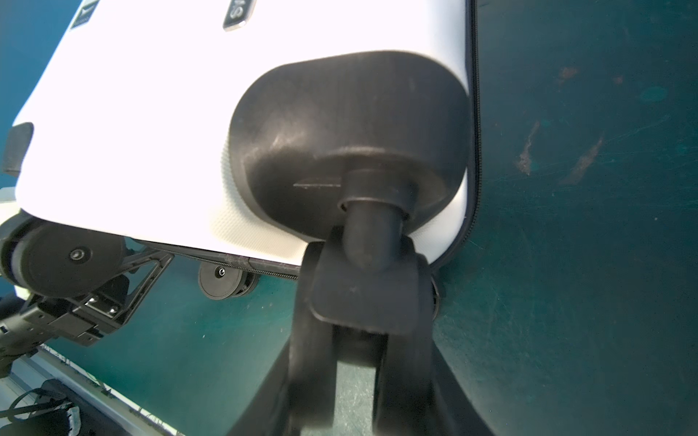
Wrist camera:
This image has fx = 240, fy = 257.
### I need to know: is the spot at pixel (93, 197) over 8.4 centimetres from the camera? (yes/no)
Yes.

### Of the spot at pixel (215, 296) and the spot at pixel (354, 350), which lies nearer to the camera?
The spot at pixel (354, 350).

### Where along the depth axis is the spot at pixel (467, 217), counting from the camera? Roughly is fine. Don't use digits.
Eleven centimetres.

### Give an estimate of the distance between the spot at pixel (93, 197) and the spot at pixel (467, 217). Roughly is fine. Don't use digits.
Nineteen centimetres.

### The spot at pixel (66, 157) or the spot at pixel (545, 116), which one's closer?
The spot at pixel (66, 157).

